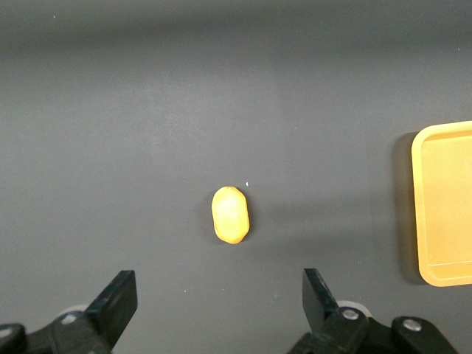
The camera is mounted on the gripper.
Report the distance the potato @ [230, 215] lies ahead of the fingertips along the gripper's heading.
27.6 cm
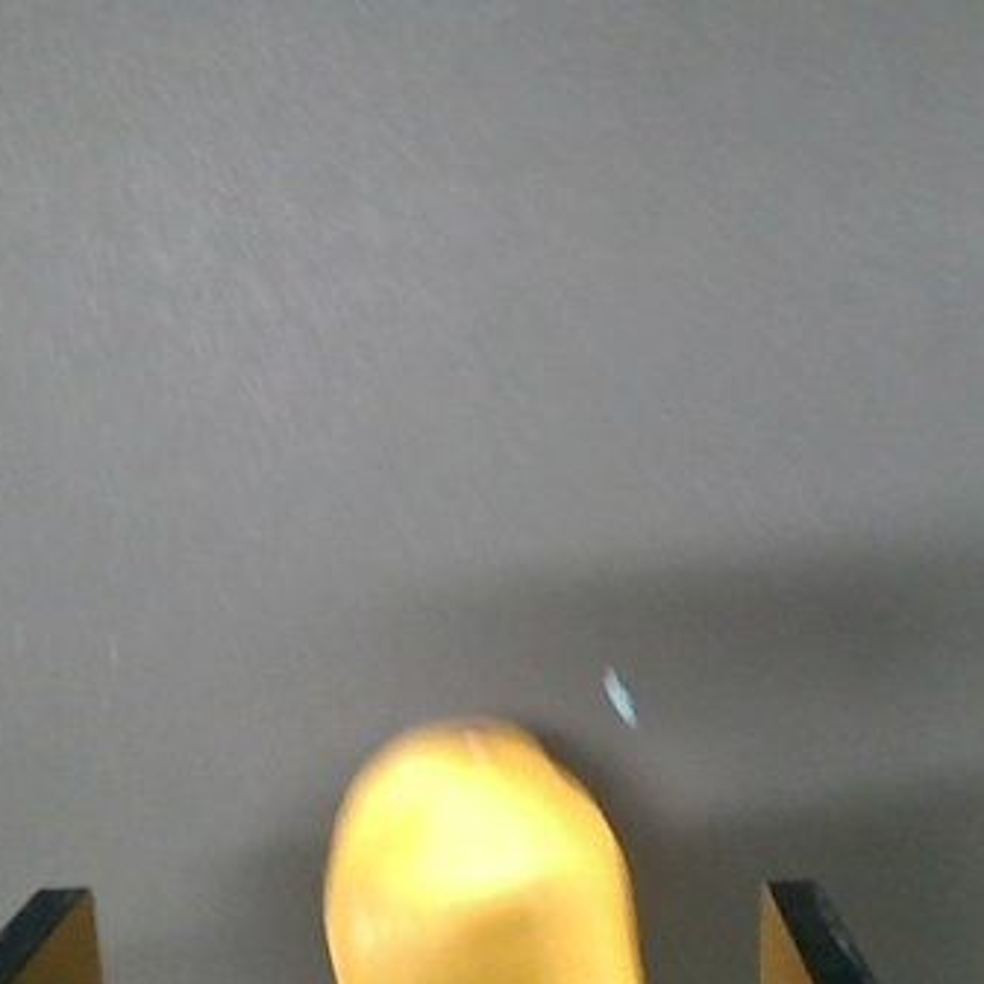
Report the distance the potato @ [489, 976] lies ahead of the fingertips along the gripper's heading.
3.0 cm
